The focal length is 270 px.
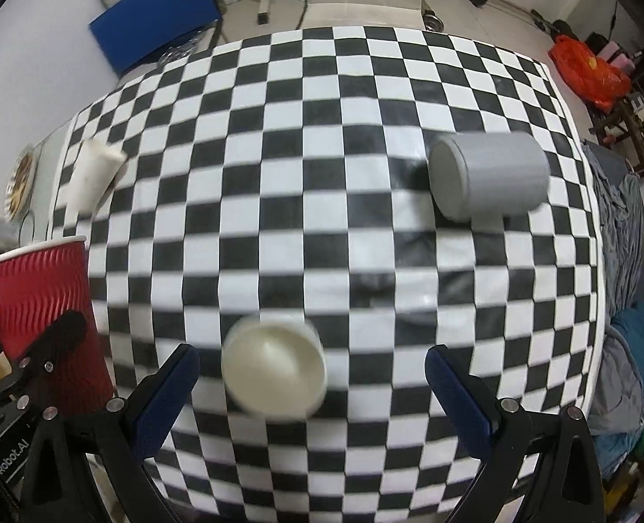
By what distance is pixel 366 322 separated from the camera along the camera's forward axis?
0.835 feet

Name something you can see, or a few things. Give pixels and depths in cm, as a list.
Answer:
- grey mug (489, 173): 18.0 cm
- cream cup (274, 371): 17.5 cm

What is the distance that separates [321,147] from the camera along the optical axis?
26.9 cm

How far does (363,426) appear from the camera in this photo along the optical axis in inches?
9.71

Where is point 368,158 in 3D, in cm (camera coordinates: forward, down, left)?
(26.5, -10.7, -4.9)

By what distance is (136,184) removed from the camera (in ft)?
0.916

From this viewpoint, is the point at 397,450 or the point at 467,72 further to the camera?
the point at 467,72

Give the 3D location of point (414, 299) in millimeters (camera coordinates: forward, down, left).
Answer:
(253, 37, -91)

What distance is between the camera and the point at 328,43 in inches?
11.00

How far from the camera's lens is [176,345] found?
0.262m

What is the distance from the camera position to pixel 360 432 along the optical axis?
0.246 meters

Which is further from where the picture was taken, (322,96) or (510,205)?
(322,96)

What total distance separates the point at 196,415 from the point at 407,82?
1.559ft

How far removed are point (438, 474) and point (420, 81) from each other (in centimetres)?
48.8

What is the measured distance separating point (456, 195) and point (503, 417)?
7.59 inches

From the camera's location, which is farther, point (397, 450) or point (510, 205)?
point (397, 450)

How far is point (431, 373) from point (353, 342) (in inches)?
5.78

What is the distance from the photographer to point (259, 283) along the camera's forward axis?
0.262m
